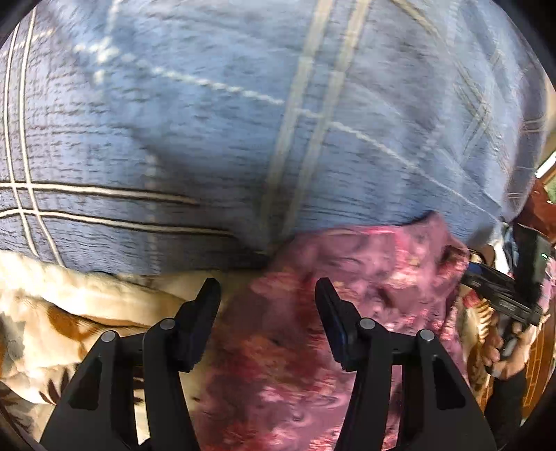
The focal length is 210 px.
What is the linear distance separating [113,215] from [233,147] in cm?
7.3

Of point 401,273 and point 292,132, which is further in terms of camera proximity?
point 401,273

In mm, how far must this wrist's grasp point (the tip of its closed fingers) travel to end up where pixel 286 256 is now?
28

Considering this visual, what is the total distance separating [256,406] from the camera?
0.086m

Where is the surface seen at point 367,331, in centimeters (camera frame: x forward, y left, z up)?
(7.0, -3.9, -4.1)

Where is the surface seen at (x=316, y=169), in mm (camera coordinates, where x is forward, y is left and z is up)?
(97, -23, 28)

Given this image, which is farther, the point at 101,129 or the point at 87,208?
the point at 87,208

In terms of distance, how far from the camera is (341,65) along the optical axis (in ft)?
0.234

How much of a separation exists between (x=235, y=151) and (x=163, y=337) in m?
0.079

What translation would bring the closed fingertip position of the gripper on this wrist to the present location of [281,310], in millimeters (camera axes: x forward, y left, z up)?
(-26, -7, -8)

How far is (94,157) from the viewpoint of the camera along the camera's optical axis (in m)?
0.070

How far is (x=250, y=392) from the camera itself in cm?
9.1

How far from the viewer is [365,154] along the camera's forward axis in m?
0.099

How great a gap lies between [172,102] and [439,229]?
190 mm

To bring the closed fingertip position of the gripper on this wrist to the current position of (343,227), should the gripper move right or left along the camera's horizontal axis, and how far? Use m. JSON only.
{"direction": "right", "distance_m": 0.043}

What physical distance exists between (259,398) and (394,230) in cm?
12.9

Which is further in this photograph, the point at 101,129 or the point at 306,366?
the point at 306,366

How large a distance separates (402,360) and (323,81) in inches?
4.79

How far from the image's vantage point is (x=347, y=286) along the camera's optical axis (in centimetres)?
11.5

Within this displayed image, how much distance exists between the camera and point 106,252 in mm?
101

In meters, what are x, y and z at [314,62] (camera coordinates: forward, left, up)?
(0.070, -0.020, 0.070)

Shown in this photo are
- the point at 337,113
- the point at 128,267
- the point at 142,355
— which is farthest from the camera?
the point at 128,267

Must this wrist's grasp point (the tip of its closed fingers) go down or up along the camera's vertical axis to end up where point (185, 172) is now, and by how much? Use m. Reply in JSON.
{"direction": "up", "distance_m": 0.059}

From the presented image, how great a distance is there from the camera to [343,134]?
3.57 inches

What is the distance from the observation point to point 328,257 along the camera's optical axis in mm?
113

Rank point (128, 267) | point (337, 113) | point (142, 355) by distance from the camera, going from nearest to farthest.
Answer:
point (142, 355), point (337, 113), point (128, 267)

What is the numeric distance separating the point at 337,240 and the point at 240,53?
0.103 metres
